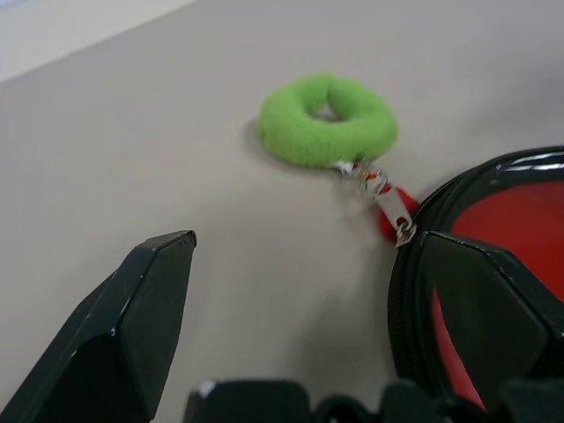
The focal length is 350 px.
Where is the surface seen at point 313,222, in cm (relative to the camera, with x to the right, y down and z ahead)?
(1.5, 0.4, 16.5)

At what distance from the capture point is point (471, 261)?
0.080m

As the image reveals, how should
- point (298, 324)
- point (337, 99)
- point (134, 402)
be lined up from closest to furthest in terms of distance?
point (134, 402) → point (298, 324) → point (337, 99)

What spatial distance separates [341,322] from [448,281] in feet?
0.177

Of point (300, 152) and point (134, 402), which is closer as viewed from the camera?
point (134, 402)

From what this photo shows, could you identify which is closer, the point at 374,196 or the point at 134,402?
the point at 134,402

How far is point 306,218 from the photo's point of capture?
0.548 ft

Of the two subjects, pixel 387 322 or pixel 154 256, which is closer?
pixel 154 256

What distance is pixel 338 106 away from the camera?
0.630 feet

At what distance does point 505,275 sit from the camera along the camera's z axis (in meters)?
0.070

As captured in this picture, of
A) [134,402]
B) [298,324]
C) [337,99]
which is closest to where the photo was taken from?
[134,402]

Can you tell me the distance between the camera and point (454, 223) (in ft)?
0.461

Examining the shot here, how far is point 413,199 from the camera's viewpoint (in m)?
0.159

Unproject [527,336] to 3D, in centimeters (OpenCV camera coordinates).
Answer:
(4.5, 2.3, 6.3)

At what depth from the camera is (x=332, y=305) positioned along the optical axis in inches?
5.43

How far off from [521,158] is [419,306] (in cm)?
9.6

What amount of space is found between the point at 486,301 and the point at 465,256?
1.2 centimetres

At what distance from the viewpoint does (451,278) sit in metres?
0.088

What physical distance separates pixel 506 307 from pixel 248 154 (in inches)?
6.14

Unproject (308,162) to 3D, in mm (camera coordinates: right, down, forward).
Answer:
(14, -26, 181)

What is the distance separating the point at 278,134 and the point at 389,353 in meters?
0.115

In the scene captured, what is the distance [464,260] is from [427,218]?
0.204 feet

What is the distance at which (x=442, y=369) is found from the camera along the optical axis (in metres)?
0.104
